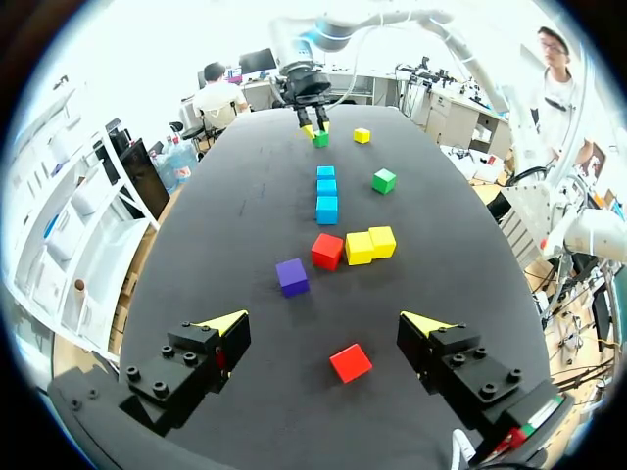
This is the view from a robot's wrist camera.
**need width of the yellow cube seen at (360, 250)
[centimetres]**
About 3.3 centimeters

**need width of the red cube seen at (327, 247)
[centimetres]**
About 3.5 centimeters

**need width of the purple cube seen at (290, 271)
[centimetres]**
About 3.1 centimeters

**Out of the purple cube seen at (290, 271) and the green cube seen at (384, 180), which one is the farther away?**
The green cube

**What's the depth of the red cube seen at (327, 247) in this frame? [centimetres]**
About 25.1 centimeters

